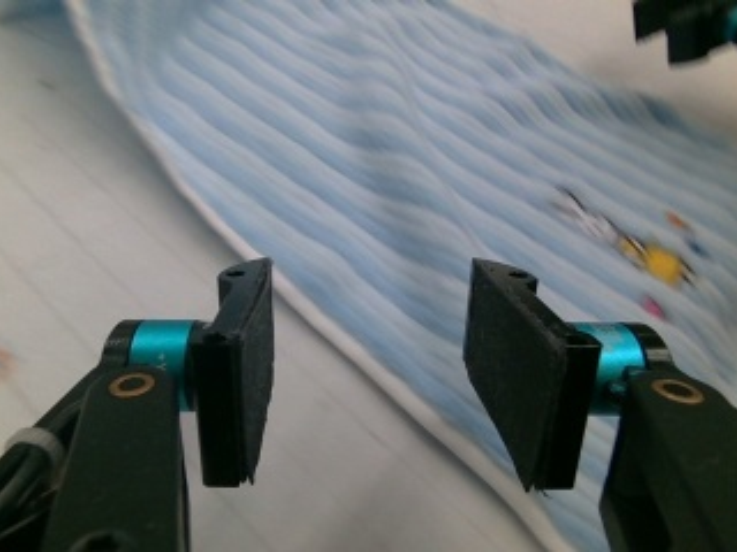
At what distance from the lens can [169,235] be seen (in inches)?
6.57

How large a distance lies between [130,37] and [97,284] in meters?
0.136

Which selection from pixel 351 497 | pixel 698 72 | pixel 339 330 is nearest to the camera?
pixel 351 497

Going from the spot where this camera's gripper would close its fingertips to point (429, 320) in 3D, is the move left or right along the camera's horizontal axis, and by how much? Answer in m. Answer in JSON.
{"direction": "right", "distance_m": 0.021}

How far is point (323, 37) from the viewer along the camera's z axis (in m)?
0.283

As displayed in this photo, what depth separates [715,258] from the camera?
230 millimetres

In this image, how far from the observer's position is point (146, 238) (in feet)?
0.536

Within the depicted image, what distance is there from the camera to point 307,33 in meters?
0.284

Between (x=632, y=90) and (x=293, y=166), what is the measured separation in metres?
0.239

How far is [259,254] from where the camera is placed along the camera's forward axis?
16.9 centimetres

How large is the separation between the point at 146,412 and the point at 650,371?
0.070 meters

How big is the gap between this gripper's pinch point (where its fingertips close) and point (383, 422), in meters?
0.044

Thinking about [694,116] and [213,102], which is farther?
[694,116]

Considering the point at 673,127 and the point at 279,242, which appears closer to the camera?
the point at 279,242

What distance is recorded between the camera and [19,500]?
0.053m

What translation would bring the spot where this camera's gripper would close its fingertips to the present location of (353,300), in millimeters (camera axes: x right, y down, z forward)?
(-4, 1, 54)

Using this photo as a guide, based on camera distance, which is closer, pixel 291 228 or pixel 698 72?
pixel 291 228

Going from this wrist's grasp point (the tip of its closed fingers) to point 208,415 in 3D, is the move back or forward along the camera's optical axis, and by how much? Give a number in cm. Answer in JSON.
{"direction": "back", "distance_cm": 4.3}

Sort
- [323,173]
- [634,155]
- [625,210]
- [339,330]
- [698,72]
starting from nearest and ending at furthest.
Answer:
[339,330], [323,173], [625,210], [634,155], [698,72]

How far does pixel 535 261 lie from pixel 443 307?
0.166 ft

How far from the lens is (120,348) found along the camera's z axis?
74mm

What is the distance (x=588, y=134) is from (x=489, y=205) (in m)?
0.102

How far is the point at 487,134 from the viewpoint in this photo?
25.6 cm

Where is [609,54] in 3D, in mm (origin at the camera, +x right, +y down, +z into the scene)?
(167, -155, 364)

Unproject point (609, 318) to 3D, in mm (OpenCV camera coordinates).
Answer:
(87, 16, 190)

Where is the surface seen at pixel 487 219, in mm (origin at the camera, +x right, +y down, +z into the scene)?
(48, -23, 212)

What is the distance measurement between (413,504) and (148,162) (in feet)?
0.503
